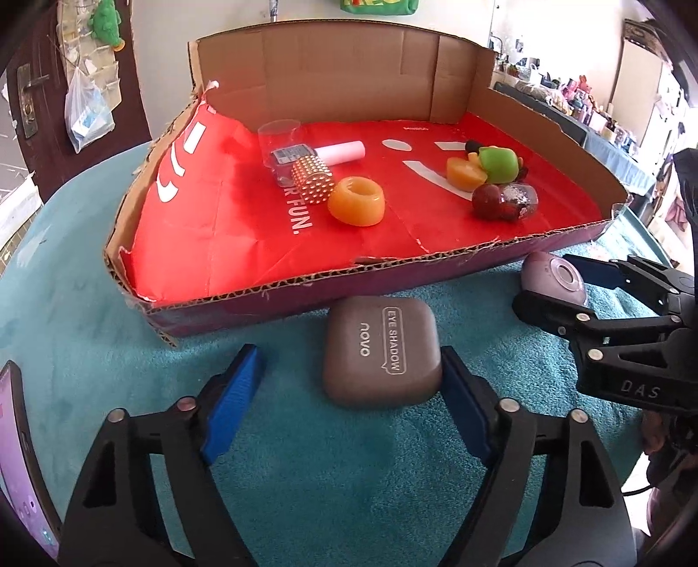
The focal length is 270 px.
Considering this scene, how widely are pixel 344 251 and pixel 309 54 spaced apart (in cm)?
24.2

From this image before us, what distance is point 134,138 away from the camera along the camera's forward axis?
84.2 centimetres

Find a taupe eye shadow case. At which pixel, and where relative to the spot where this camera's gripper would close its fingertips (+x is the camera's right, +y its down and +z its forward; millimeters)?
[382, 351], offset (14, -6, -29)

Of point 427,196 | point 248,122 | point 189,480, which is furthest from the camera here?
point 248,122

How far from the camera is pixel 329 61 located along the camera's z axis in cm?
22.9

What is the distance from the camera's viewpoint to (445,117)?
0.315 m

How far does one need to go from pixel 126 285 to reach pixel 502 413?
13.5 centimetres

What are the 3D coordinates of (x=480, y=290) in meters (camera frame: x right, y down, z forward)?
(0.078, 0.007, 0.144)

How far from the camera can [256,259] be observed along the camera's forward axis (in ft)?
0.474

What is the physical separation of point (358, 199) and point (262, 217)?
65mm

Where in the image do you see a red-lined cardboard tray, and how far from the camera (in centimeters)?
[271,244], 15.4 centimeters

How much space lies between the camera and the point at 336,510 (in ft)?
0.241

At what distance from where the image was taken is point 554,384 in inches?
4.12

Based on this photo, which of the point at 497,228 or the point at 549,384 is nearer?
the point at 549,384

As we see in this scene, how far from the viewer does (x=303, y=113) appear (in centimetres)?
27.3

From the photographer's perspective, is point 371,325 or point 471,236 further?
point 471,236

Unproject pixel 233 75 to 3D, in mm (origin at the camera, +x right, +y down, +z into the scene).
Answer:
(-122, -220, 210)

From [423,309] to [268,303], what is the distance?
66 mm

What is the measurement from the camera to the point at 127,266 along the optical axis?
0.073m
